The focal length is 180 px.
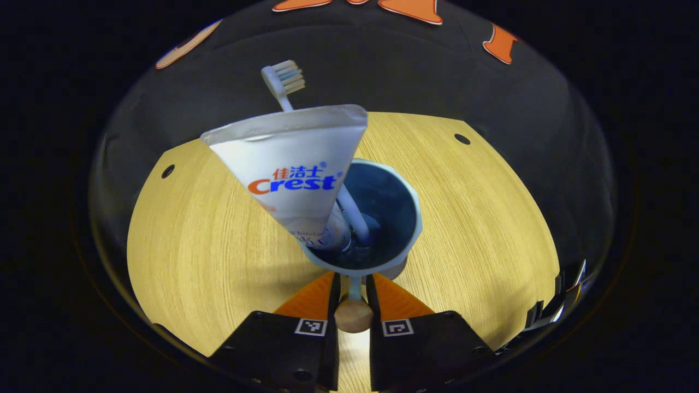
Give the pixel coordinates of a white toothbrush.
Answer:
[284, 82]

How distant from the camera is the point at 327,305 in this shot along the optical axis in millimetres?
85

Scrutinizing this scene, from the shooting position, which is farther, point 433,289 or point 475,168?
point 475,168

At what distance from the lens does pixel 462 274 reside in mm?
224

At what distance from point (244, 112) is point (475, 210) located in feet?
1.881

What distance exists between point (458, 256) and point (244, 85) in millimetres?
557

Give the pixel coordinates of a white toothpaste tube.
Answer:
(295,169)

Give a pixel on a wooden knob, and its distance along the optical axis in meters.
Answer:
(354, 316), 0.080 meters

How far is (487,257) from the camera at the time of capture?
0.796 feet

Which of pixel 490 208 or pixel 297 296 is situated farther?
pixel 490 208

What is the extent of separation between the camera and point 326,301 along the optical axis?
90 mm

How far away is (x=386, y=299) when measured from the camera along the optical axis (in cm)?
9.0

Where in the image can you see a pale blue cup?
[382, 218]

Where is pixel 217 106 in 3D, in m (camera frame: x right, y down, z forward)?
(-0.307, -0.249, 0.261)

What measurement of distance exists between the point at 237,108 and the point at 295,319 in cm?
44.6

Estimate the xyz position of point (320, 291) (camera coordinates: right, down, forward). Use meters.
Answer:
(-0.019, 0.070, 0.103)

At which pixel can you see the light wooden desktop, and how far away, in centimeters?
(480, 218), 28.9 centimeters

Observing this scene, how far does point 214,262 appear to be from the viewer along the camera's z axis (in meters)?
0.242

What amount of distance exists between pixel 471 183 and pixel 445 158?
0.301 feet

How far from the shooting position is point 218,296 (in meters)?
0.204

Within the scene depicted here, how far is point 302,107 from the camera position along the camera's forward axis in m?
0.362
